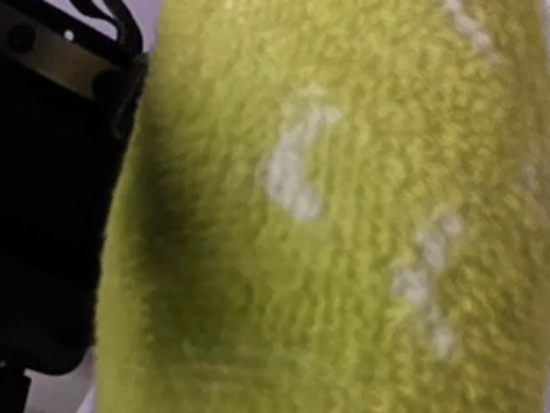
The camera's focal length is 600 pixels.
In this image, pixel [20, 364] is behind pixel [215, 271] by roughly 5.3 cm.
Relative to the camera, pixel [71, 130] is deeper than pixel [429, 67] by 5.9 cm.
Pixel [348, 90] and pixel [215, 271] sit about 1.9 cm from each other.
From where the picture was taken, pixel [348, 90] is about 5.1 cm away.
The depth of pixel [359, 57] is 5.2 cm.
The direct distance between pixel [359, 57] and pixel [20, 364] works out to 8.7 cm.
